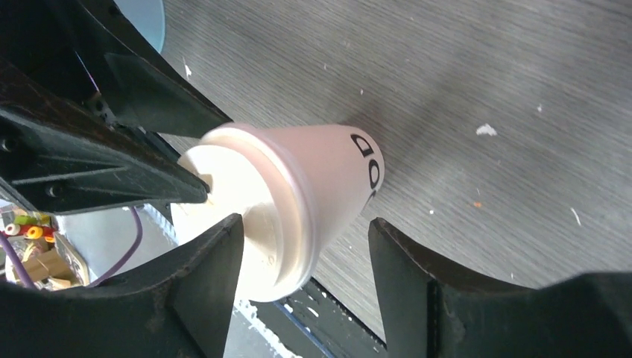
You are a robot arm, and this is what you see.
TCP lateral offset to the cup at x=295, y=177 (cm) = left by 0.4
the cup at x=295, y=177 approach depth from the gripper tips (cm) = 0.7
